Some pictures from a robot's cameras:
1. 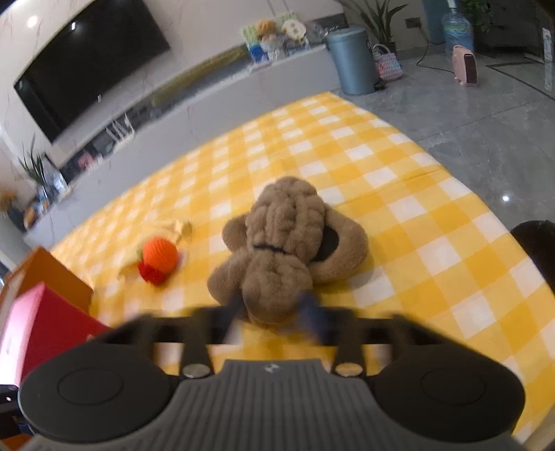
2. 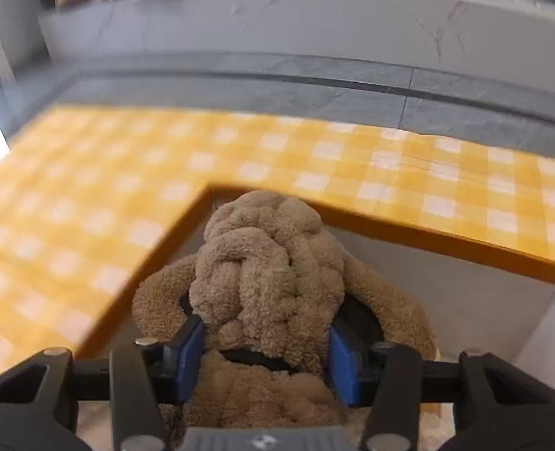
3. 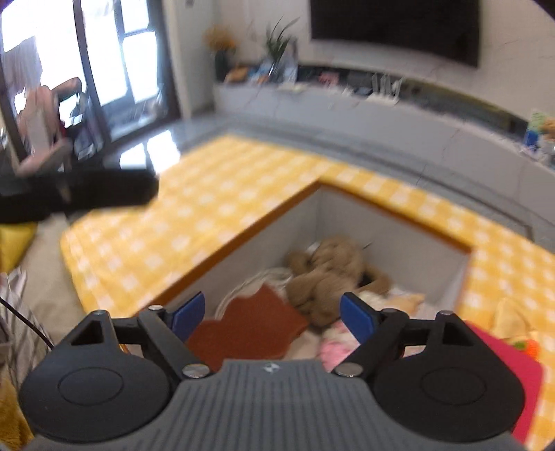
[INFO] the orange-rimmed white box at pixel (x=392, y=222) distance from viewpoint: 0.27 m
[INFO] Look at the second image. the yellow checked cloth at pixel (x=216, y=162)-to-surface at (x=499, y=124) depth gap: 0.67 m
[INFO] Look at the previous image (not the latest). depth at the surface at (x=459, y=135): 1.07 m
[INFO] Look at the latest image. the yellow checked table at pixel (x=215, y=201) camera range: 0.48 m
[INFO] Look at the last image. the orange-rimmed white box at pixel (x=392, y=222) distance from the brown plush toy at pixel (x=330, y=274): 0.10 m
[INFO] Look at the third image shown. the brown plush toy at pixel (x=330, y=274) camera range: 0.24 m
